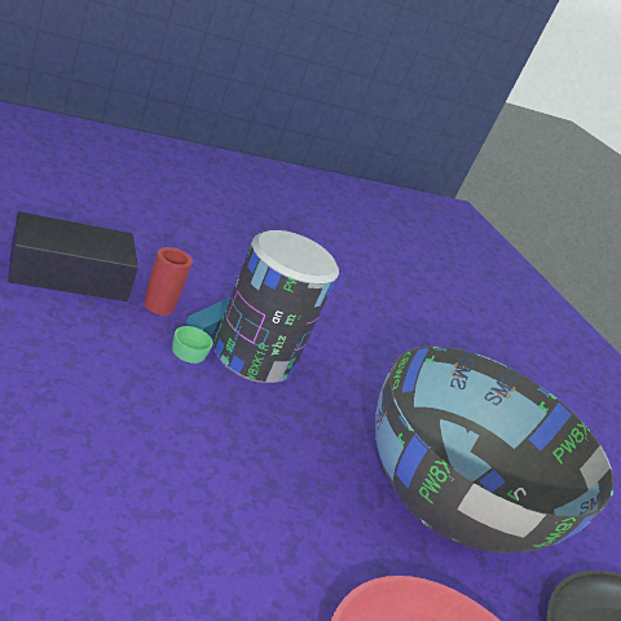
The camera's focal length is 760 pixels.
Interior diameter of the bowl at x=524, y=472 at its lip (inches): 6.7 in
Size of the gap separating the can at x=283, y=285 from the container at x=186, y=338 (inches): 0.2 in
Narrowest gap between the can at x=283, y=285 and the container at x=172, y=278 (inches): 1.7 in
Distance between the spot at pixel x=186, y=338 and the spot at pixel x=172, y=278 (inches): 2.1 in
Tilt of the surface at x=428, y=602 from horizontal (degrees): 83°
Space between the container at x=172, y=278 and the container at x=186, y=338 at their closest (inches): 1.3 in
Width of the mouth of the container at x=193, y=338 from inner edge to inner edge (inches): 1.2 in
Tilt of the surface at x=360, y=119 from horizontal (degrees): 90°
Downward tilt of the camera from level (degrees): 29°
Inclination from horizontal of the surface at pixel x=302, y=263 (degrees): 0°
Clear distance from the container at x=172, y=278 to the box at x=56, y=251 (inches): 0.5 in
